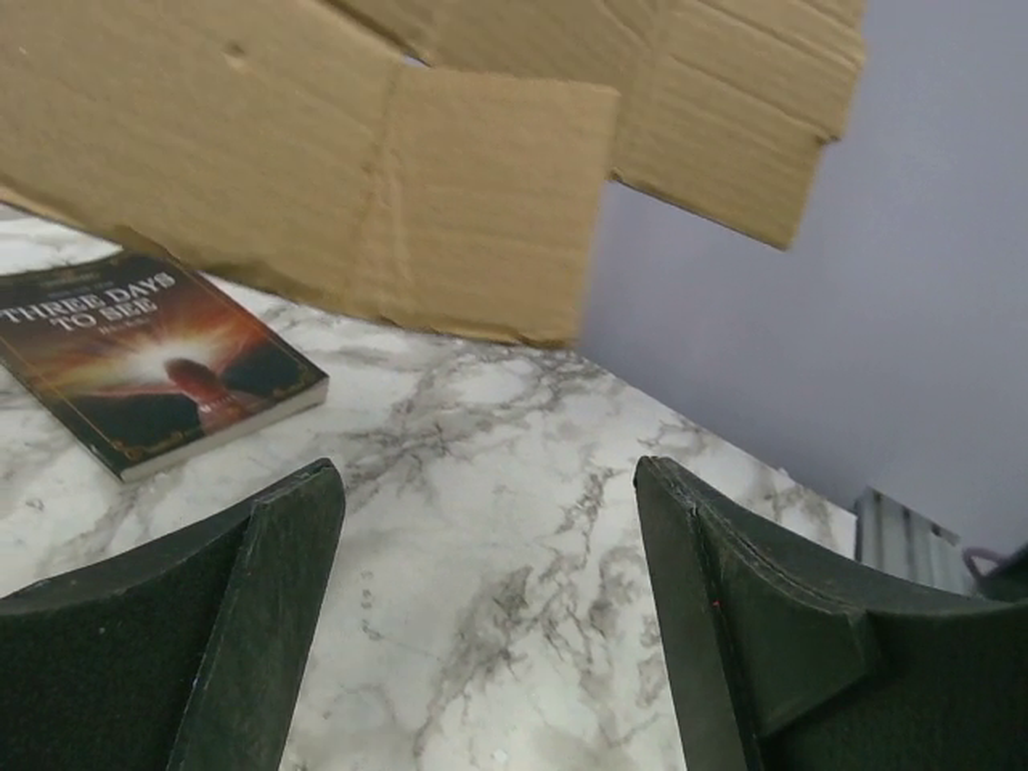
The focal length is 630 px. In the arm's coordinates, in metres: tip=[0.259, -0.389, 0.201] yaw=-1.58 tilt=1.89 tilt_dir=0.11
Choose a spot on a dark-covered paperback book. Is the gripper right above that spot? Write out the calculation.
Dark-covered paperback book: pixel (155, 368)
Spot straight below the gripper: below the image
Offset right in the image: about -0.180 m
Offset up in the image: about 0.236 m
Image right, in the arm's axes = (cos(yaw), sin(yaw)) = (cos(-1.58), sin(-1.58)) = (-0.009, -1.000)
Image up, in the arm's axes = (-sin(yaw), cos(yaw)) = (1.000, -0.009)
Move = offset right * image right + offset up * image up = -0.180 * (-0.009, -1.000) + 0.236 * (1.000, -0.009) = (0.238, 0.178) m
New position = tip + move = (0.259, -0.389) + (0.238, 0.178) = (0.497, -0.211) m
Length of the move = sqrt(0.238^2 + 0.178^2) = 0.297 m
Lined up (within 0.02 m)? 0.297 >= 0.02, so no
